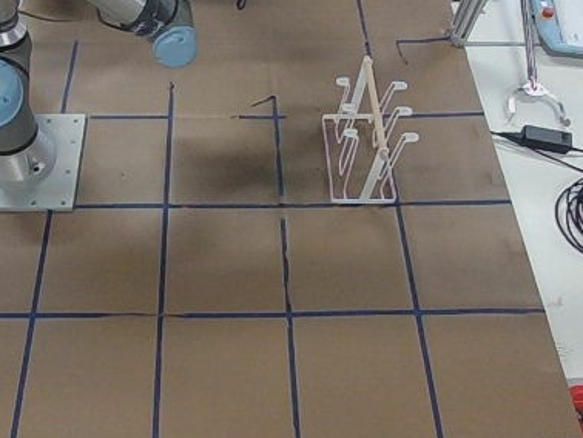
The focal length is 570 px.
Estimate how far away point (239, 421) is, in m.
0.967
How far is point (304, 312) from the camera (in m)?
1.062
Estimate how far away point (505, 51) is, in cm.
149.8
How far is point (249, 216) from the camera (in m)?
1.166
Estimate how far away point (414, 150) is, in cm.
124.7
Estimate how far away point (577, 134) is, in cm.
135.2
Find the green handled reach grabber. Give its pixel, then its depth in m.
(532, 87), 1.415 m
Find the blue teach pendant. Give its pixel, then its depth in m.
(571, 19), 1.515 m
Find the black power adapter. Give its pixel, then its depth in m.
(540, 138), 1.331 m
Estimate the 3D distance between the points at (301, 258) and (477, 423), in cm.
41.6
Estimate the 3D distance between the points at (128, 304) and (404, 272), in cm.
53.3
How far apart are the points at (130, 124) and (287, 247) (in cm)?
46.6
